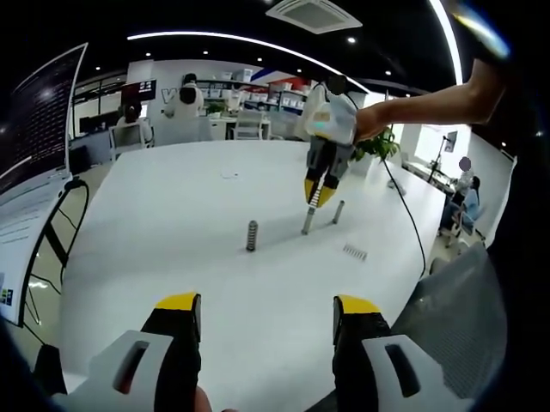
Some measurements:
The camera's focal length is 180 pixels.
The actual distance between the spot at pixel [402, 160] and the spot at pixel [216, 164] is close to 344.1 cm.
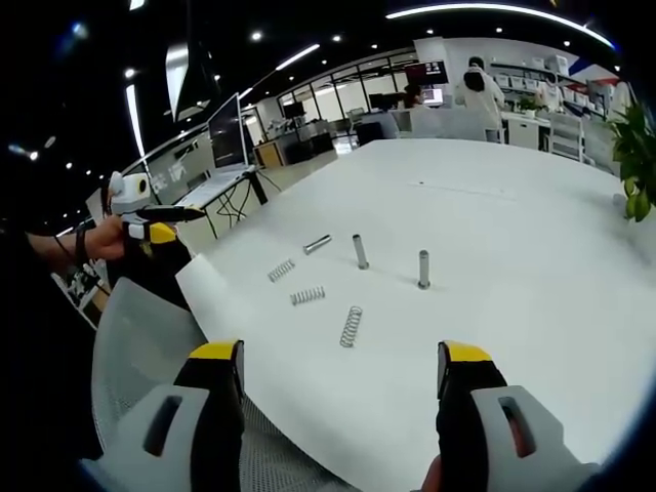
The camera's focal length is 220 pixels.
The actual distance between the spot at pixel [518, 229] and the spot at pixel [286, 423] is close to 46.5 cm.
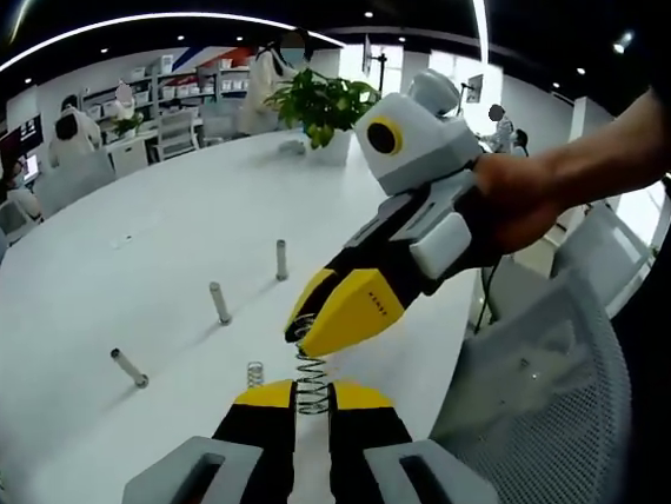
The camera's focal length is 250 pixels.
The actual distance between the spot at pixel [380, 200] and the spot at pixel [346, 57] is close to 601.0 cm.
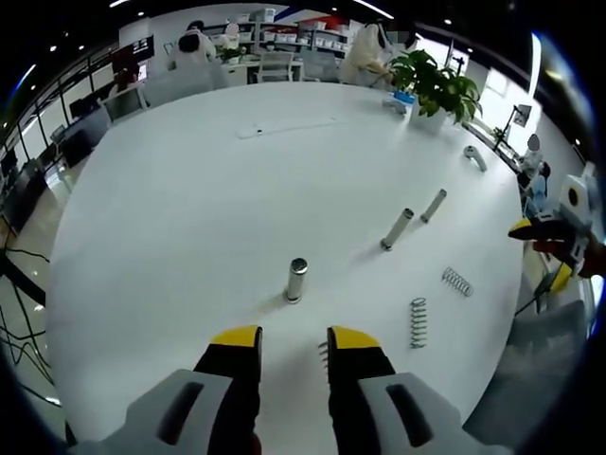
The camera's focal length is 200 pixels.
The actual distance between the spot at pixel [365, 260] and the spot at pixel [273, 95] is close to 68.3 cm.
